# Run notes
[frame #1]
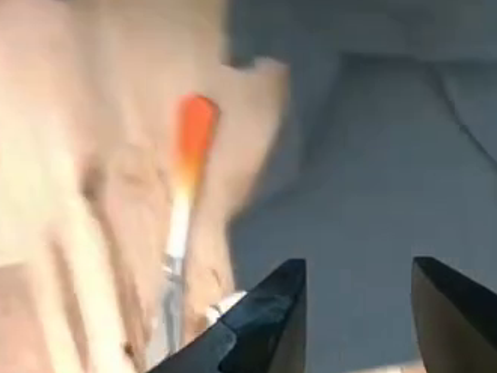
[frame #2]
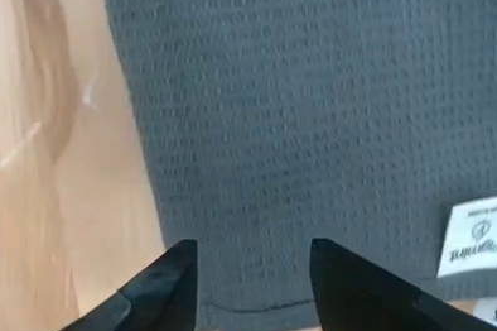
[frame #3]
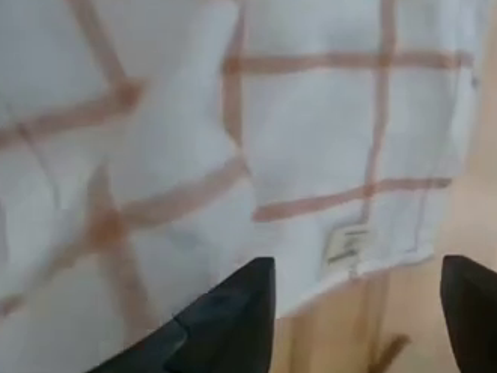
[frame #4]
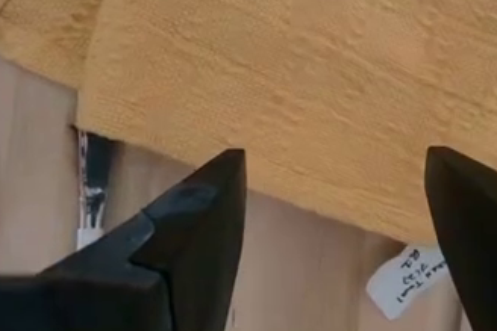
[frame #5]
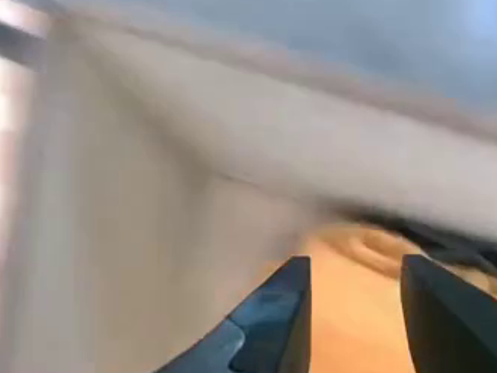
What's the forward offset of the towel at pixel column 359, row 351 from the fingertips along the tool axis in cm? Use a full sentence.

Ignoring sideways offset, the towel at pixel column 359, row 351 is ahead of the fingertips along the tool axis by 11.3 cm.

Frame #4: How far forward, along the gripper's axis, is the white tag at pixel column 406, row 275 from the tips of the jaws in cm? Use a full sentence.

The forward offset of the white tag at pixel column 406, row 275 from the gripper's fingertips along the gripper's axis is 10.0 cm.

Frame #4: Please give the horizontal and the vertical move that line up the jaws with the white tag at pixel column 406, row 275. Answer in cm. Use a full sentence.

Pointing the fingers straight at the white tag at pixel column 406, row 275 calls for a shift of 4.6 cm to the right and 11.5 cm down.

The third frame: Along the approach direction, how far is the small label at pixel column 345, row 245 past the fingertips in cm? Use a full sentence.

The along-axis distance from the fingertips to the small label at pixel column 345, row 245 works out to 11.6 cm.

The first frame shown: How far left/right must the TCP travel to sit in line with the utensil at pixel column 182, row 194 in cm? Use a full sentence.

Compared with the fingertips, the utensil at pixel column 182, row 194 sits off to the side by 9.2 cm to the left.

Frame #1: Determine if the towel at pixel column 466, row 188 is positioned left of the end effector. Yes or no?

No

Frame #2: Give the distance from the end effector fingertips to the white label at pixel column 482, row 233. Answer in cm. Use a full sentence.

From the fingertips, the distance to the white label at pixel column 482, row 233 comes to 8.0 cm.

